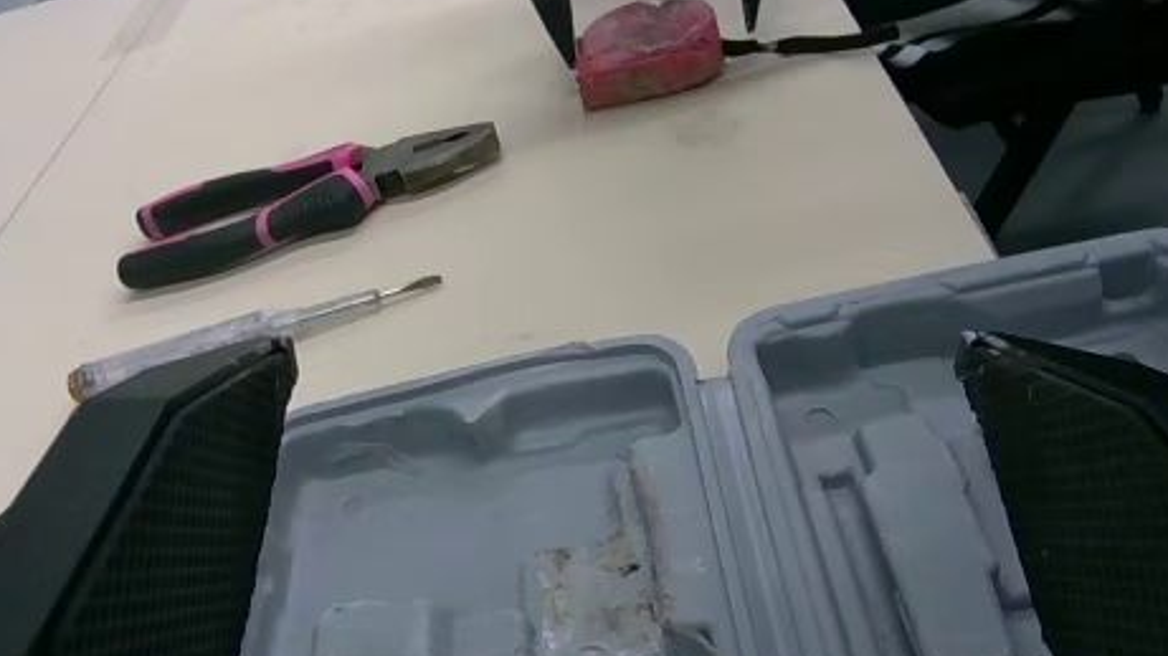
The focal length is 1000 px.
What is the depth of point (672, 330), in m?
0.29
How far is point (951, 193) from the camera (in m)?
0.31
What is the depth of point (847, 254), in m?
0.30
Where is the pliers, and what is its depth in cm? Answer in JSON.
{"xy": [310, 196], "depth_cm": 37.9}
